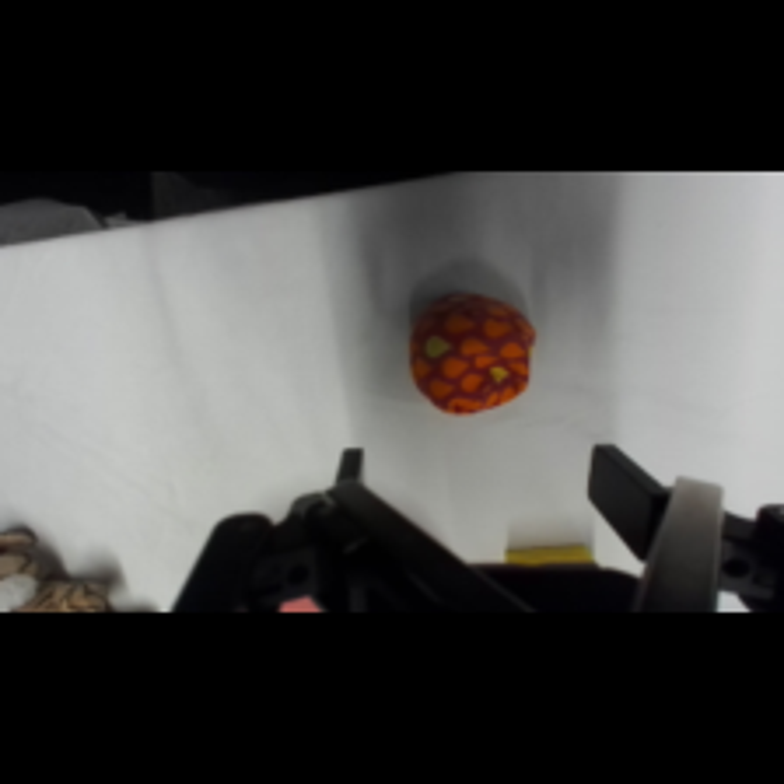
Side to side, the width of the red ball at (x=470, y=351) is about 2.4 inches.
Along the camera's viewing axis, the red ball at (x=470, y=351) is 8.2 inches out.
